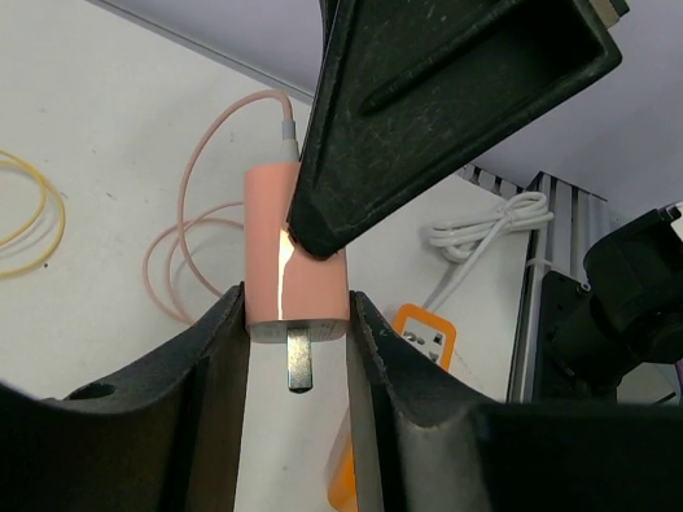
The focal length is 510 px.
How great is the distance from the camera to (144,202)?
43.7 centimetres

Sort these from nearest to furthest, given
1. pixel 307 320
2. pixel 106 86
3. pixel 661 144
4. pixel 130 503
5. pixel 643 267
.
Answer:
pixel 130 503, pixel 307 320, pixel 643 267, pixel 106 86, pixel 661 144

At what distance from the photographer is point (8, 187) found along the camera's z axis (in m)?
0.403

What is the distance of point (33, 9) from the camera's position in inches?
22.85

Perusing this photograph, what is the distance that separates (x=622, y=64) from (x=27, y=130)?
61.3cm

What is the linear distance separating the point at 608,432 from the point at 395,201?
0.088m

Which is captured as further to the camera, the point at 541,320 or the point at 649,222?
the point at 541,320

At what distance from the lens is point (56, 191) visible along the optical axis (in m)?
0.416

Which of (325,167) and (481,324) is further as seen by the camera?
(481,324)

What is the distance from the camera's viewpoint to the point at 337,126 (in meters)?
0.118

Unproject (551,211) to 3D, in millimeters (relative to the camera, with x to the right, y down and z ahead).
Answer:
(253, -54, 618)

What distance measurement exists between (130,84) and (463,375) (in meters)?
0.453

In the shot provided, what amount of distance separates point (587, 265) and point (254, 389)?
37.1 centimetres

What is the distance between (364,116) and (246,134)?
1.475 ft

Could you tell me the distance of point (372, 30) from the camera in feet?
0.381

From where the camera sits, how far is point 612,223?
636 millimetres

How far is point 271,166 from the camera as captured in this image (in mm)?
131

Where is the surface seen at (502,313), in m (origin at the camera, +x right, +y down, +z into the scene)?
(0.149, 0.053, 0.479)

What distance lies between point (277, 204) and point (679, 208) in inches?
13.07

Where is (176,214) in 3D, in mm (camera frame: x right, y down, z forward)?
(-145, -37, 439)

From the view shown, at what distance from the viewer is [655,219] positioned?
0.355m

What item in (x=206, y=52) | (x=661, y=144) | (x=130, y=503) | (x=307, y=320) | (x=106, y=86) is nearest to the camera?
(x=130, y=503)

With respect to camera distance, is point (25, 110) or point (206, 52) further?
point (206, 52)
